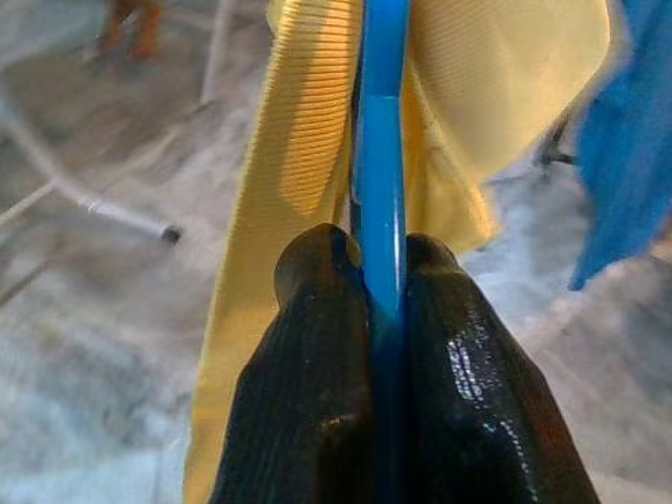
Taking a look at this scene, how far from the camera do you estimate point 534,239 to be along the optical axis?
111.9 cm

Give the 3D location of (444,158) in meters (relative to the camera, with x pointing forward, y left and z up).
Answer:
(0.121, -0.024, 0.021)

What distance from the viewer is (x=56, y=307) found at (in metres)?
1.001

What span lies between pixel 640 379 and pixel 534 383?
1.012 m

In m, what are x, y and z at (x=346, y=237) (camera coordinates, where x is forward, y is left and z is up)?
(0.095, -0.002, 0.003)

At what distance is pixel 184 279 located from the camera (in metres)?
1.040

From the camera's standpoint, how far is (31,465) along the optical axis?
836 millimetres

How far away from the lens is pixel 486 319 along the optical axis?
0.069 meters

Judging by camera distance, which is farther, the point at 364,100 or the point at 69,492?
the point at 69,492

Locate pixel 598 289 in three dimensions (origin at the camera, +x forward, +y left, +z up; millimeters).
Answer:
(1037, -497, -72)

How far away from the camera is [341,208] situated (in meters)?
0.115

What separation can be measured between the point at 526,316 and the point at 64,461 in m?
0.809

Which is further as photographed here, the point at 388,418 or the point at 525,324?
the point at 525,324

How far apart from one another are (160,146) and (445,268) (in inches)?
50.55

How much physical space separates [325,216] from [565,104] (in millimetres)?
54

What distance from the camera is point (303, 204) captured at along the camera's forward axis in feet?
0.366

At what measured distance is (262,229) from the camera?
0.112 metres

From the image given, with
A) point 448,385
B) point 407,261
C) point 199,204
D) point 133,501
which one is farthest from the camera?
point 199,204

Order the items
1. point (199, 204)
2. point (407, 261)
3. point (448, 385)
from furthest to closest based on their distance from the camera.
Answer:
point (199, 204) → point (407, 261) → point (448, 385)

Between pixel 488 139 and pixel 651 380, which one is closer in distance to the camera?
pixel 488 139

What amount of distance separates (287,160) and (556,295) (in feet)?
3.353

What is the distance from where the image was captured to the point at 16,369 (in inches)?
36.57

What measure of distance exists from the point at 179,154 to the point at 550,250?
836 mm
